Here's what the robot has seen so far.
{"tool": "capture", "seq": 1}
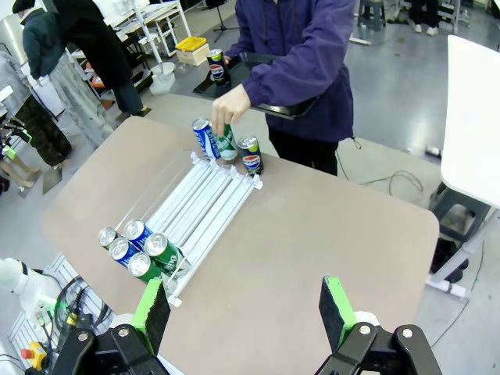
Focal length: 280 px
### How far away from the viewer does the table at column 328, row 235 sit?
0.63m

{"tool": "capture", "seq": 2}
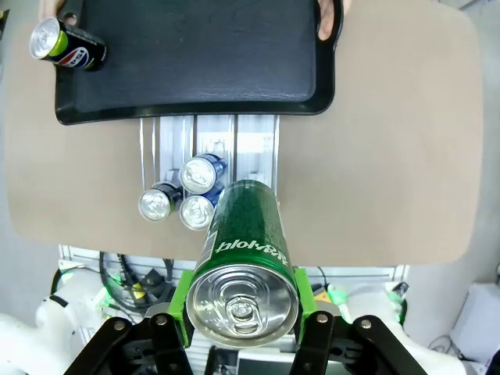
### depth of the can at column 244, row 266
0.11m

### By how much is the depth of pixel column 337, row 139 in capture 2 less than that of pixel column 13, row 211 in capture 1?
1.89m

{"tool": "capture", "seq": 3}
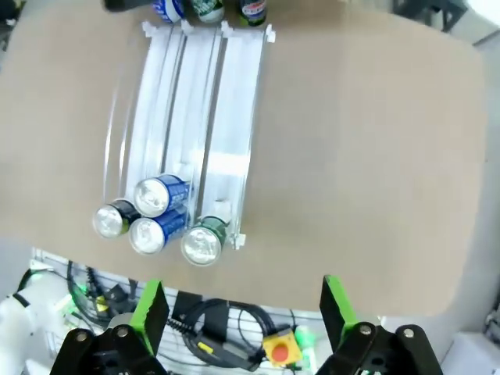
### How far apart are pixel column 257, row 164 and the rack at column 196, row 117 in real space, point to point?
0.13m

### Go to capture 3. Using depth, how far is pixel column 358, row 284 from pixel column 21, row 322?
0.77m

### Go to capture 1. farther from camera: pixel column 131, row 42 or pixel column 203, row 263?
pixel column 131, row 42

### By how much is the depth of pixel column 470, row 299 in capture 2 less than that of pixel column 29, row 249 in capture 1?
0.54m

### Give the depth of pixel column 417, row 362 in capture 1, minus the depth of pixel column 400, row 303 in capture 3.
-0.42m

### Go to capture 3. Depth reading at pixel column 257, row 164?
0.48m

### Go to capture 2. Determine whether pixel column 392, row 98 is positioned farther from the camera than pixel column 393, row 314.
no

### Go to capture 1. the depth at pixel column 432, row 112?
1.96m

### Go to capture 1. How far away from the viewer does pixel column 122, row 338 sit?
0.09m

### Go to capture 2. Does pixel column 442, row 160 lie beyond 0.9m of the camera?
no

